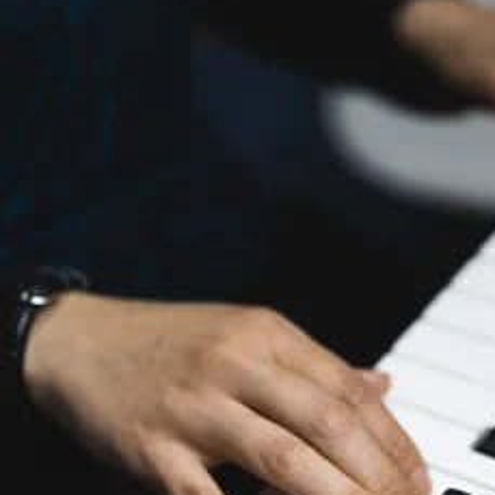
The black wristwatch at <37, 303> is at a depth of 724 mm.
